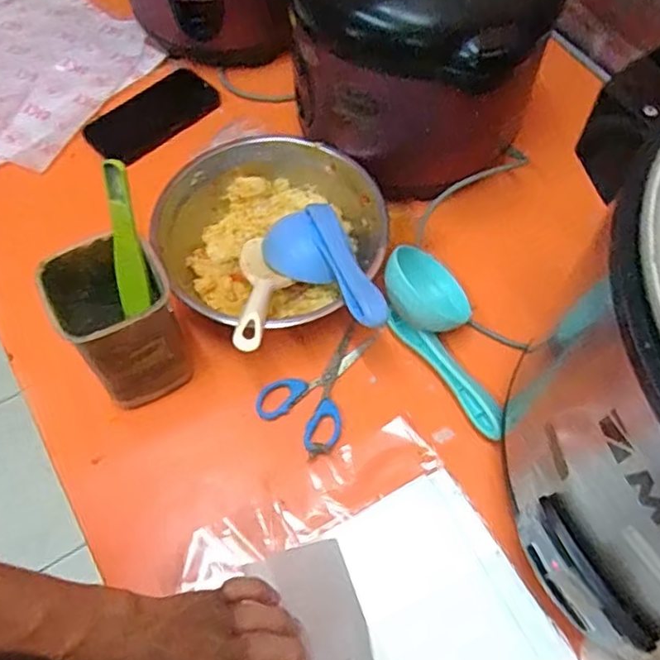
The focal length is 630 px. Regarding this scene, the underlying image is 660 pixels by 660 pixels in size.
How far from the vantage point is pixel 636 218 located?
0.331 m

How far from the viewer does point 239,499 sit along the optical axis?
575 mm

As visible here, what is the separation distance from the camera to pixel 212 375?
613 millimetres

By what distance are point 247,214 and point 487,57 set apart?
0.296 meters

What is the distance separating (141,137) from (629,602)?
27.59 inches

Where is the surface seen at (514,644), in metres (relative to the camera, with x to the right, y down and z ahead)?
(0.150, 0.256, 0.518)

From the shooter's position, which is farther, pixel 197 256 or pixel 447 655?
pixel 197 256

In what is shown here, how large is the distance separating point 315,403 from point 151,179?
0.360m

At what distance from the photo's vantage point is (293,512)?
564mm

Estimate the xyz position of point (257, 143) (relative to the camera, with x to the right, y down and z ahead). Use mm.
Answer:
(-78, -201, 675)

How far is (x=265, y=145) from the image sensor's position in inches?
26.67

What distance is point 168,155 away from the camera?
76.5 centimetres

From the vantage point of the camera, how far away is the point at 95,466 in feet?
1.945

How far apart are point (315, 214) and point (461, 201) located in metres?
0.178

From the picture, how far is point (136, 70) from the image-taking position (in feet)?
2.658

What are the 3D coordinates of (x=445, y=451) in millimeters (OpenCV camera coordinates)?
(108, 114, 594)

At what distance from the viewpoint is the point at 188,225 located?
67.3 centimetres

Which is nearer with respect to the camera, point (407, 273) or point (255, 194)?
point (407, 273)

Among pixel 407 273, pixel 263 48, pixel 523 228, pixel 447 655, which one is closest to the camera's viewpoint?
pixel 447 655

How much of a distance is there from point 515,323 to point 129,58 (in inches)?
23.33

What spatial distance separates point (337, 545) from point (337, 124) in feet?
1.346

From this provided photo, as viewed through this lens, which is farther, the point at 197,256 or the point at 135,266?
the point at 197,256

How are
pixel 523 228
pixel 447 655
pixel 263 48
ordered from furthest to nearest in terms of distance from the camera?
pixel 263 48 → pixel 523 228 → pixel 447 655
